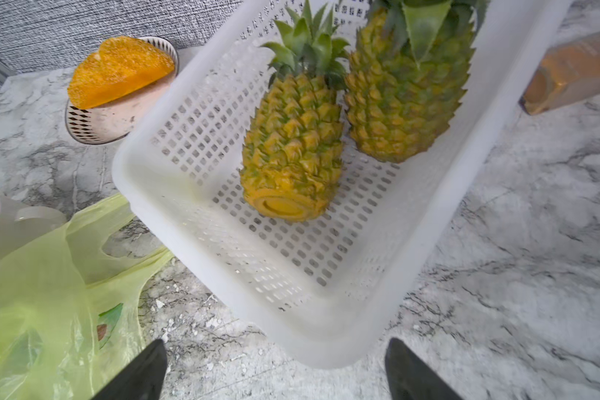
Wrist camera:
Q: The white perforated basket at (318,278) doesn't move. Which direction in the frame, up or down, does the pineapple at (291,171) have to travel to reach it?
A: down
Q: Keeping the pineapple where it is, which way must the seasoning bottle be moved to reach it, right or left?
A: left
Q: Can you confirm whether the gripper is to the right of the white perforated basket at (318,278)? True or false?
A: false
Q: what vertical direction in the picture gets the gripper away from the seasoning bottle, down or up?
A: down
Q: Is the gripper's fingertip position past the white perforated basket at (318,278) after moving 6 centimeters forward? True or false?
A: false
